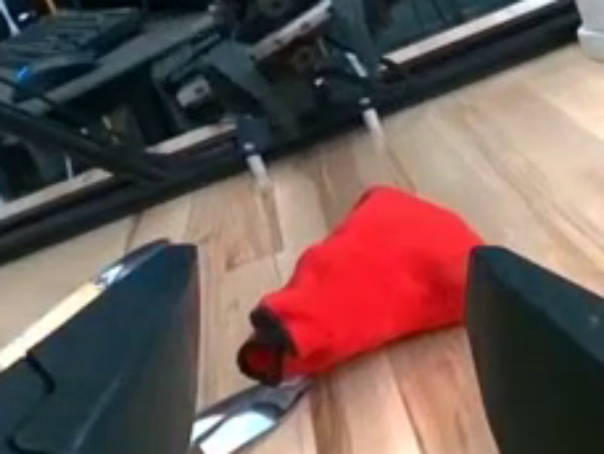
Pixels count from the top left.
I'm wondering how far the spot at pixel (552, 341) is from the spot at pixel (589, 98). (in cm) 58.1 cm.
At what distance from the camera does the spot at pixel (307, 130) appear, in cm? 75.9 cm.
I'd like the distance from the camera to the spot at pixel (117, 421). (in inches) 2.6 in.
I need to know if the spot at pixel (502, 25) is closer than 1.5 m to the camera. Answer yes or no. Yes.
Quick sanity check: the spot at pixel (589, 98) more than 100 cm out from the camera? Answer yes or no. No.
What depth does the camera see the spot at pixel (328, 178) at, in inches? 26.5 in.
